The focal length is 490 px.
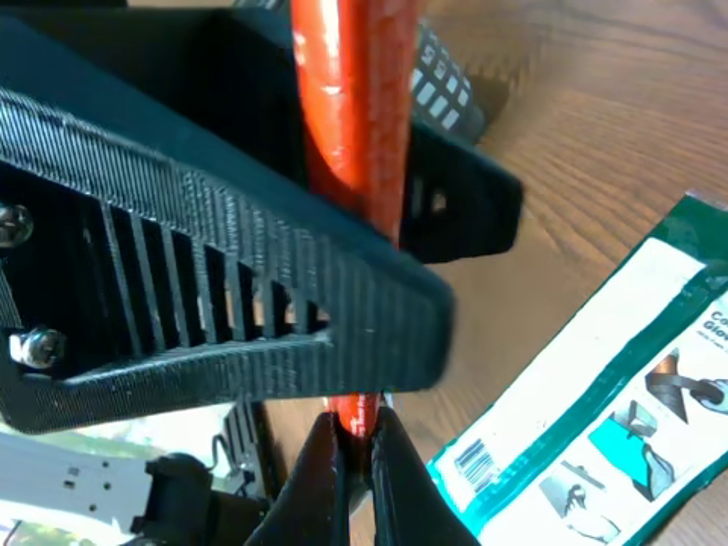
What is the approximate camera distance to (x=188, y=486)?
45.3cm

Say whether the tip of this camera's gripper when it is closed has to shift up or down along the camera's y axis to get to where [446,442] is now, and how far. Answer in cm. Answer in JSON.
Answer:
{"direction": "down", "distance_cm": 11.0}

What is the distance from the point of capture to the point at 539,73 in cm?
55.5

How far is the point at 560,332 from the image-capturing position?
0.38 metres

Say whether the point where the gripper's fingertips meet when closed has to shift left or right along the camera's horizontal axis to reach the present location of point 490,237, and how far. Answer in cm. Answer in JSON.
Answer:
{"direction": "right", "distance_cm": 3.0}

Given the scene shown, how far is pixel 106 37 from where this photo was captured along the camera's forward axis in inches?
3.47

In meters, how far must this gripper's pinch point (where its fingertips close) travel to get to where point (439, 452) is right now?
0.34

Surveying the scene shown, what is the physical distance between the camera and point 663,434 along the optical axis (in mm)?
293

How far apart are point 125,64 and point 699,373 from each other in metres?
0.33

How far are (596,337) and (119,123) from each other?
1.189 feet

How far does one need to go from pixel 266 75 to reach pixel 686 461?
310 millimetres

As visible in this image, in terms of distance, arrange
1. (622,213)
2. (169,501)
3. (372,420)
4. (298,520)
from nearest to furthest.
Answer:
(298,520), (372,420), (622,213), (169,501)

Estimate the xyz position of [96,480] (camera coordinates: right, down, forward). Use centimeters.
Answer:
(-22.3, 17.3, 40.0)

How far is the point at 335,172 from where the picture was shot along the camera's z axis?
60 millimetres

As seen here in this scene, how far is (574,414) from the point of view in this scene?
1.113 feet

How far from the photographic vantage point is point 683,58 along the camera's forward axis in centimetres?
42.3

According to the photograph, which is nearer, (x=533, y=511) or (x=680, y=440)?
(x=680, y=440)

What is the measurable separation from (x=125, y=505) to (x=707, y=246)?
1.589 feet

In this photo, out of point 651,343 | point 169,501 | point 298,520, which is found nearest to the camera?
point 298,520

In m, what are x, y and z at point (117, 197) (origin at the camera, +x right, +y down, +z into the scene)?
(-0.030, -0.009, 0.059)

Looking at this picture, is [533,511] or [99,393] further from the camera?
[533,511]

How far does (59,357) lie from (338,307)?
4.8 centimetres

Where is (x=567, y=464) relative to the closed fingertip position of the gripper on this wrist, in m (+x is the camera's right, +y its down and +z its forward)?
(0.137, 0.091, 0.230)

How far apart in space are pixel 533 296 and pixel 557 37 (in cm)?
32.5

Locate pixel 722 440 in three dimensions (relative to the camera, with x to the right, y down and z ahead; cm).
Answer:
(19.9, 9.3, 27.9)

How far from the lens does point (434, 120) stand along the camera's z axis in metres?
0.54

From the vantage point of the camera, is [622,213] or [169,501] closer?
[622,213]
